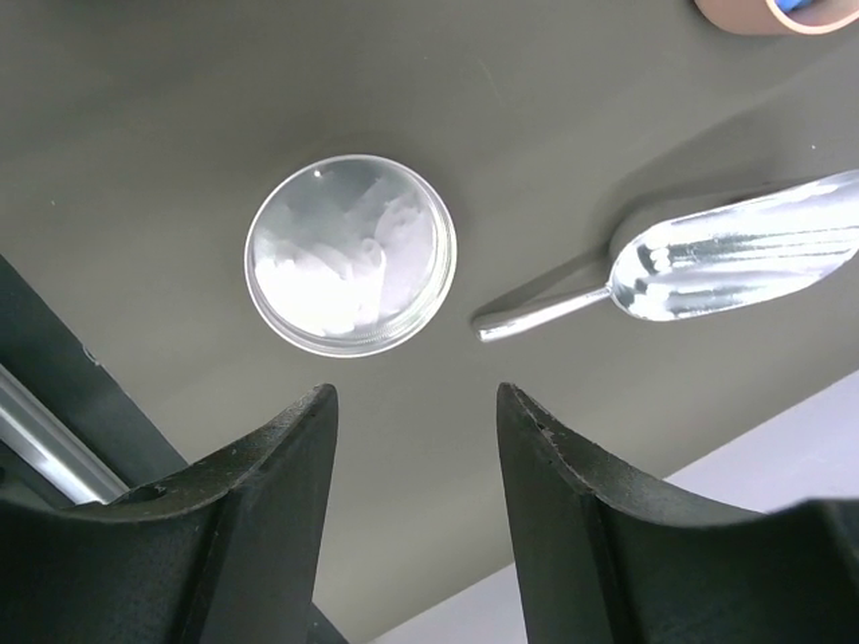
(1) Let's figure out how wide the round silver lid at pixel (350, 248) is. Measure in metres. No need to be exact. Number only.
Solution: 0.09
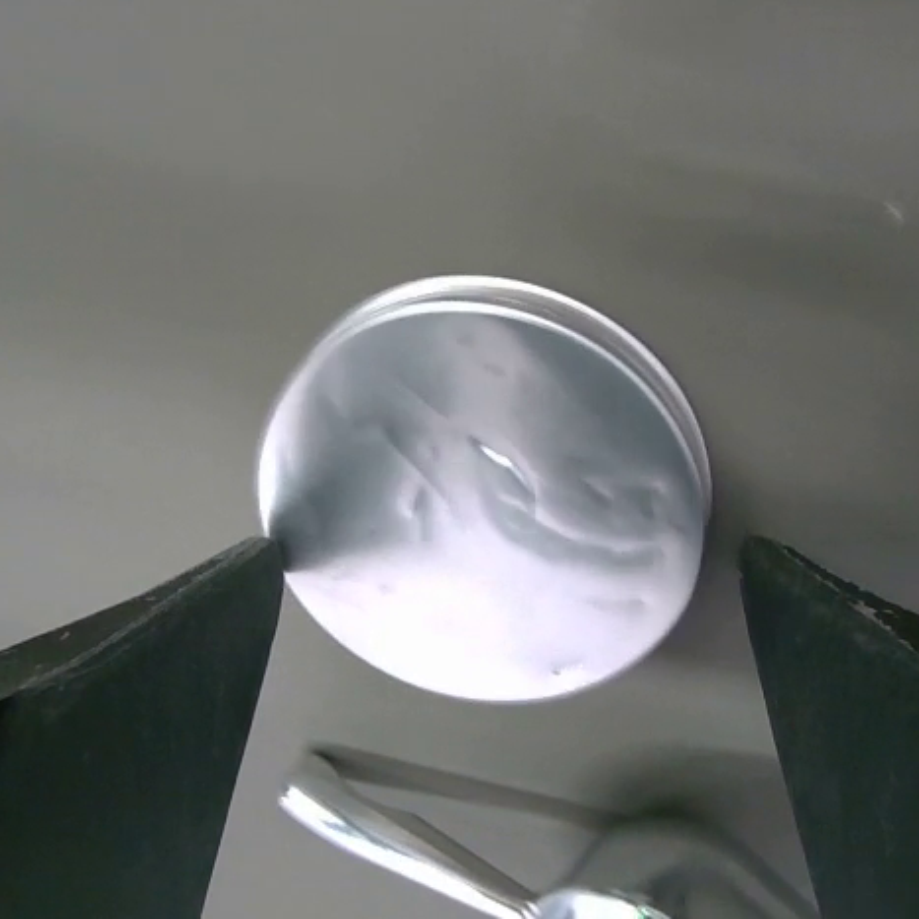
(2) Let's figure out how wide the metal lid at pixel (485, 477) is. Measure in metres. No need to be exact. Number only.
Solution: 0.09
